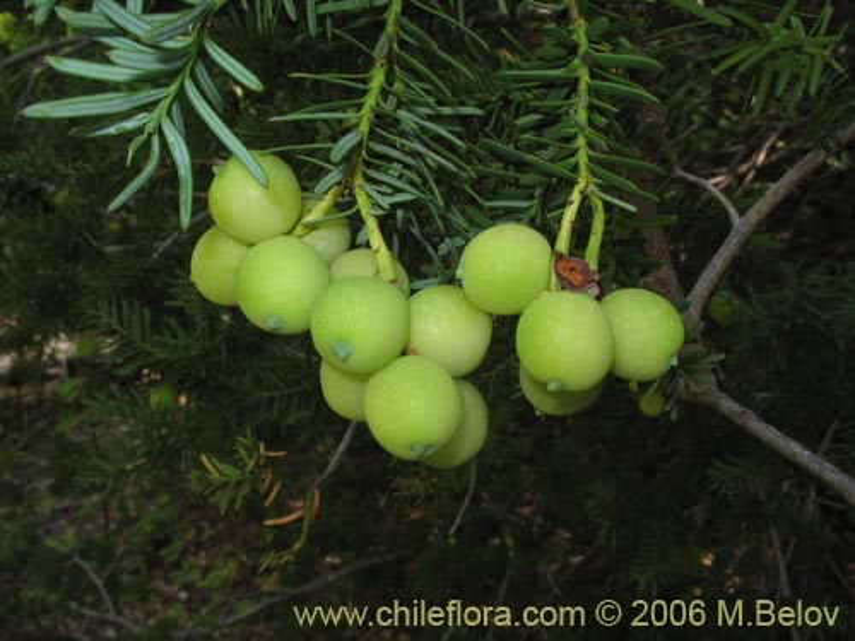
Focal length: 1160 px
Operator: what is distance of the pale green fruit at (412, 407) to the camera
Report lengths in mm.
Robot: 161
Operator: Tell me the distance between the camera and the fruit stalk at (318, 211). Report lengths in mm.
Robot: 178
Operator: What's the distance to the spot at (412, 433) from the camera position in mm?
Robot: 163
